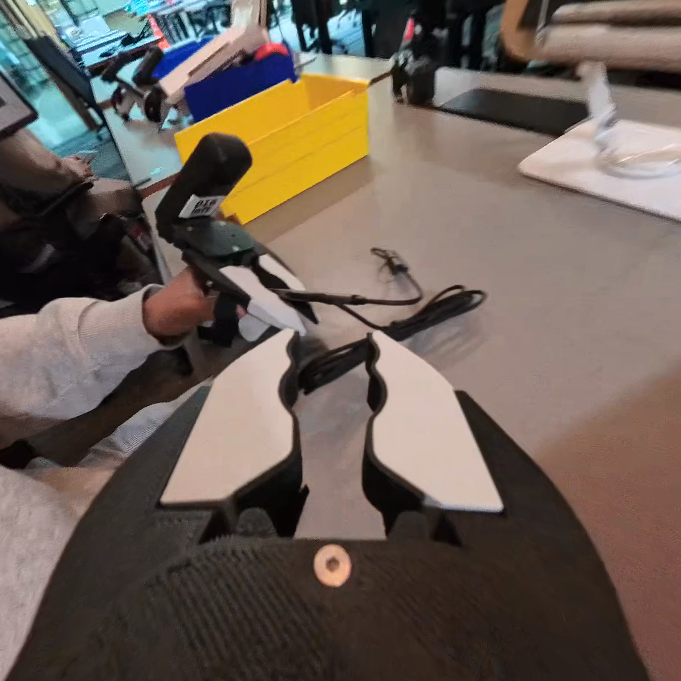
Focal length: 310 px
Q1. What's the distance from my viewpoint to the blue bin at (237, 86)? Answer in a sentence.
A1. From where the picture was taken, the blue bin at (237, 86) is about 783 mm away.

Q2. Looking at this photo, is the yellow bin at (285, 142) or the surface at (42, 190) farther from where the picture was taken? Answer in a sentence.
A2. Measured from the camera, the farther of the yellow bin at (285, 142) and the surface at (42, 190) is the surface at (42, 190).

Q3. Is the surface at (300, 498) less than 100 mm out from the lens?
A3. Nope

Q4. Please report the distance between the lens and the surface at (30, 618). Answer in a sentence.
A4. From where the picture was taken, the surface at (30, 618) is about 181 mm away.

Q5. Looking at this photo, what's the depth of the surface at (552, 222)? Answer in a sentence.
A5. From where the picture was taken, the surface at (552, 222) is about 365 mm away.

Q6. The surface at (81, 190) vs the surface at (268, 493): is the first one nearer the camera?
A6. Nope

Q7. Looking at this photo, what's the depth of the surface at (385, 265)? Answer in a sentence.
A7. The surface at (385, 265) lies at roughly 382 mm from the camera.

